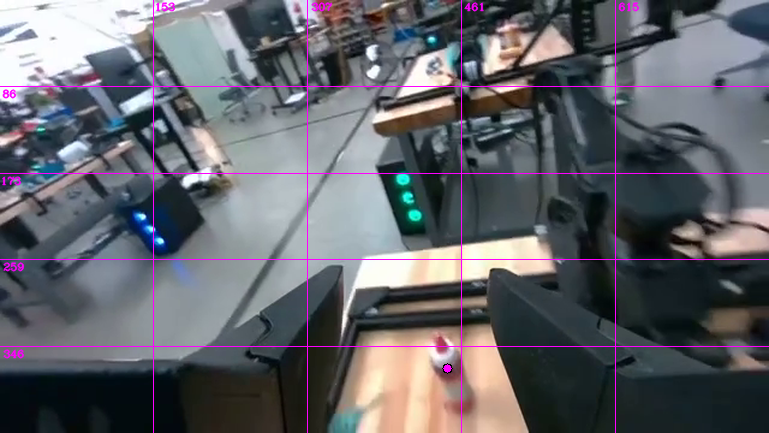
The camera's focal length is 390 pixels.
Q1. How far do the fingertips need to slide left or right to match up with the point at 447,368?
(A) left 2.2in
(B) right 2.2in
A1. (B) right 2.2in

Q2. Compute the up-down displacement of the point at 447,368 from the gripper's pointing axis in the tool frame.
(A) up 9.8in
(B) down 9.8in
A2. (B) down 9.8in

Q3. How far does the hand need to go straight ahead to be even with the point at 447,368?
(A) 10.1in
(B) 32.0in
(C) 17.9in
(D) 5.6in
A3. (A) 10.1in

